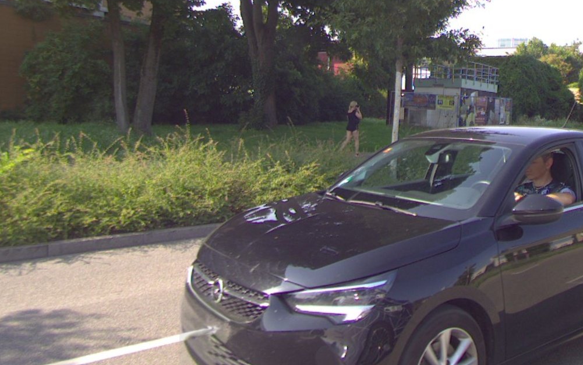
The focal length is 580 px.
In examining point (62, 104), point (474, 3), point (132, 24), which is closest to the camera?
point (474, 3)

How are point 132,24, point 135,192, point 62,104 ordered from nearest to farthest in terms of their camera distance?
point 135,192 → point 62,104 → point 132,24

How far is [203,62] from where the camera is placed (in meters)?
27.8

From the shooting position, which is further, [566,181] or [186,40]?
[186,40]

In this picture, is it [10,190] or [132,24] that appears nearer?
[10,190]

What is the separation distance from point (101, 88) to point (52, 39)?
9.03 feet

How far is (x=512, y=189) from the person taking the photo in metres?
4.50

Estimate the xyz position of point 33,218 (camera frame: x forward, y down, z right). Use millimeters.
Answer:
(6640, 350, -2708)

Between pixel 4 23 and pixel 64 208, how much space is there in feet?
65.8

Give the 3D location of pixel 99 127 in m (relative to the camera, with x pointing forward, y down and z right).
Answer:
(19.43, -1.74, -6.08)

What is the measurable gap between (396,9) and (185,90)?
60.1 feet

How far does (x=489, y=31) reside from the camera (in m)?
9.96

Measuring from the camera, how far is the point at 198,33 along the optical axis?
25255 mm

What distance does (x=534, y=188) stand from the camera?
4.11 m

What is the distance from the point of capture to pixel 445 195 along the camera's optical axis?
188 inches

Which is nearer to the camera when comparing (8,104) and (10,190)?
(10,190)

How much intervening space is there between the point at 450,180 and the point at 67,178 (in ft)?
15.2

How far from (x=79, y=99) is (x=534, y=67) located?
3531 centimetres

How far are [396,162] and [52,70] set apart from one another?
873 inches

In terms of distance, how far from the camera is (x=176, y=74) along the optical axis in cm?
2725

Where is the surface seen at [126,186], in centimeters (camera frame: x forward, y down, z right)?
(754, 3, -201)

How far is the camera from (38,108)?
2404cm

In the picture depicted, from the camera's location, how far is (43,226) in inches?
262
